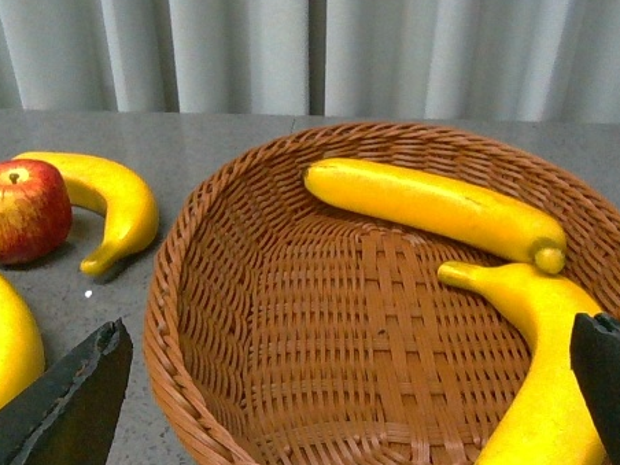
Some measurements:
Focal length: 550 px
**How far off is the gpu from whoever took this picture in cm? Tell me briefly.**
No gpu in view, so I can't say.

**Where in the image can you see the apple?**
<18, 211>

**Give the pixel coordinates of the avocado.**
I can't see the avocado here.

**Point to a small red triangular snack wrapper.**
I don't see the small red triangular snack wrapper anywhere in the frame.

